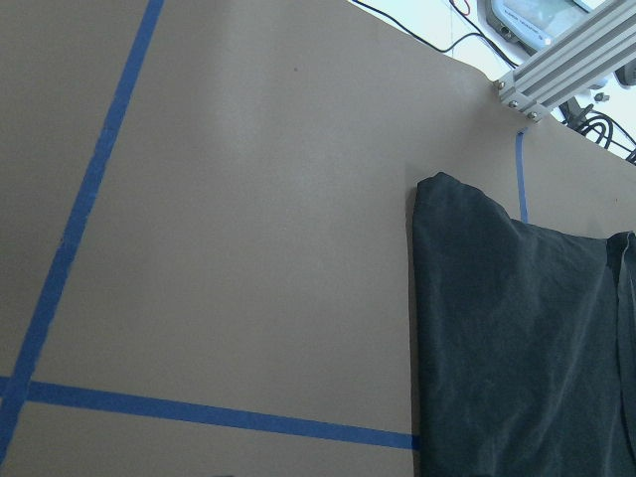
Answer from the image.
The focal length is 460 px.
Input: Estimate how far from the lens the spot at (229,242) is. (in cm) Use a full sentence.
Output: The spot at (229,242) appears at a camera distance of 32.1 cm.
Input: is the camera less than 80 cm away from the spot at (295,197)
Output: Yes
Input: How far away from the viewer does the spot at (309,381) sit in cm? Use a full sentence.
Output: The z-distance from the camera to the spot at (309,381) is 31.6 cm.
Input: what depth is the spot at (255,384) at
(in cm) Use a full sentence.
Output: Relative to the camera, the spot at (255,384) sits at a depth of 29.7 cm.
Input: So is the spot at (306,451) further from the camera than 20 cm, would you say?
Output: Yes
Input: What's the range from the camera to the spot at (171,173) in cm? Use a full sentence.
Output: The camera sees the spot at (171,173) at a depth of 31.7 cm.
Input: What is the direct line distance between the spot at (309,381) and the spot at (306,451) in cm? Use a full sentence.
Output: Measured point to point, the spot at (309,381) and the spot at (306,451) are 4.4 cm apart.
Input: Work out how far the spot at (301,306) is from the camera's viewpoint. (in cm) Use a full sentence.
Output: The range from the camera to the spot at (301,306) is 33.1 cm.
